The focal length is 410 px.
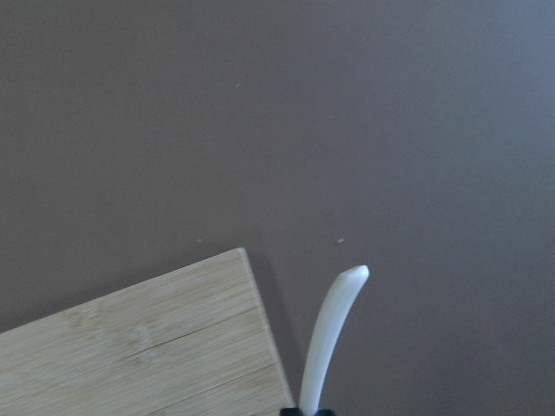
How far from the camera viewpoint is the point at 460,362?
240 millimetres

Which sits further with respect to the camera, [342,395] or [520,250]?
[520,250]

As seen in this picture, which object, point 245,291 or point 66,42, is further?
point 66,42

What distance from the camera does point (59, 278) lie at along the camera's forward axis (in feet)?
0.752

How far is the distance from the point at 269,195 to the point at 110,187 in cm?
9.2

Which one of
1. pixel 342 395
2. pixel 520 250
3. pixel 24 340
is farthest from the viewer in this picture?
pixel 520 250

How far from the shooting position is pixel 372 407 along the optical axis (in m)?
0.233

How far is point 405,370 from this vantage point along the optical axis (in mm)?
237

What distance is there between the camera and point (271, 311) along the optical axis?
0.235 meters

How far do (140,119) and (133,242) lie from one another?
7.4cm

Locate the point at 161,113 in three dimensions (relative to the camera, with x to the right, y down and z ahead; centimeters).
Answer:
(-6.9, -5.6, 24.7)

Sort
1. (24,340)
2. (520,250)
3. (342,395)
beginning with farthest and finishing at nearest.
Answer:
(520,250) > (342,395) > (24,340)

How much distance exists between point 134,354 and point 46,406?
0.049m

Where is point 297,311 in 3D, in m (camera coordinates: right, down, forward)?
(0.011, 0.059, 0.236)

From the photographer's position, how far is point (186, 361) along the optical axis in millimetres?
213

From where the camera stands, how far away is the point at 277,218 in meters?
0.243

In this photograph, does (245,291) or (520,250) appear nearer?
(245,291)

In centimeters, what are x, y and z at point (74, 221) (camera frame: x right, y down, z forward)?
(-11.5, 0.8, 23.4)

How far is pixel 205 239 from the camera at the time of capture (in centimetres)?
23.8

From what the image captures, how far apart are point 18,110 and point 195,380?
0.184m

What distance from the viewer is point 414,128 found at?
257mm

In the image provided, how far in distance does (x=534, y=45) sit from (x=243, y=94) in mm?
195

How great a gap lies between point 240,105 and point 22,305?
0.167 metres
